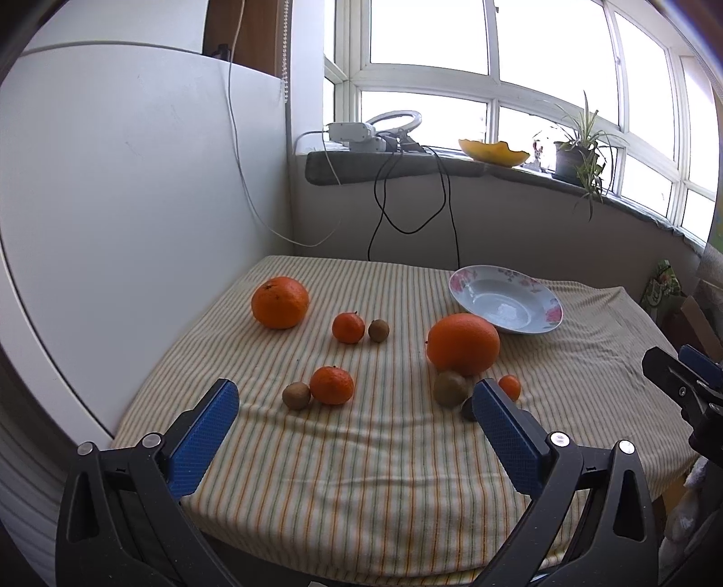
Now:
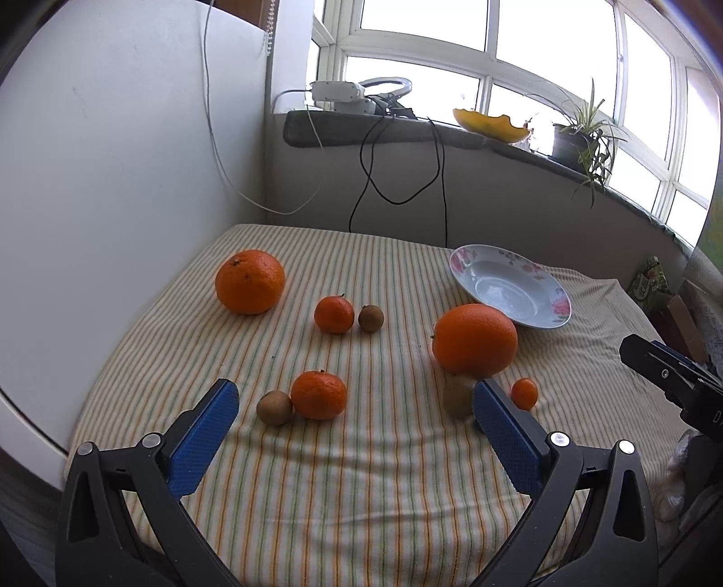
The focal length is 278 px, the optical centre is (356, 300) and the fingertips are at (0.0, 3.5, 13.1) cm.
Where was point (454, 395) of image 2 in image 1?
[440, 386]
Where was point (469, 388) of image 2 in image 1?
[454, 381]
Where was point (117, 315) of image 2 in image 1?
[166, 328]
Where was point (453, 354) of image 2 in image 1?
[442, 354]
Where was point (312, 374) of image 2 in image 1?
[326, 368]
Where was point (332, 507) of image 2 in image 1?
[335, 471]
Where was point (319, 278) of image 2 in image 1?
[338, 300]
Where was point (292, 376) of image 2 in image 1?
[312, 373]
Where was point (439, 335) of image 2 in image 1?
[431, 340]
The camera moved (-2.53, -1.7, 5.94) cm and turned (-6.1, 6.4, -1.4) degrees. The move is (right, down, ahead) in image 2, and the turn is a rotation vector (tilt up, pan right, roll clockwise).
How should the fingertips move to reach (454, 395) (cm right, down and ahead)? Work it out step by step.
In image 1: (440, 386)
Lens distortion: small
With the camera's turn undone = (440, 386) rotated by (6.1, -6.4, 1.4) degrees = (404, 354)
Disparity in x = 404 - 454 = -50 px
Pixels from centre = 404 - 356 = 48 px
Depth = (focal length · move right - pixels from centre · move ahead) / disparity = (278 · (-2.53) - 48 · 5.94) / (-50) = (-703.34 - 285.12) / (-50) = -988.46 / (-50) = 19.8 cm
Right of the camera ≈ 7.7 cm
Down from the camera ≈ 7.3 cm
From the fingertips = (right, down, depth) - fingertips = (7.7, 7.3, 19.8) - (0.0, 3.5, 13.1) = (7.7, 3.8, 6.7) cm
Between the fingers? no
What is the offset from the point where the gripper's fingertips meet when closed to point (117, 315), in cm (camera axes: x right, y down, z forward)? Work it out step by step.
In image 1: (166, 328)
Lens distortion: too large to triangulate
Depth ≈ 21.4 cm
Right of the camera ≈ -25.4 cm
Down from the camera ≈ 1.6 cm
From the fingertips = (right, down, depth) - fingertips = (-25.4, 1.6, 21.4) - (0.0, 3.5, 13.1) = (-25.4, -1.9, 8.3) cm
Between the fingers? no
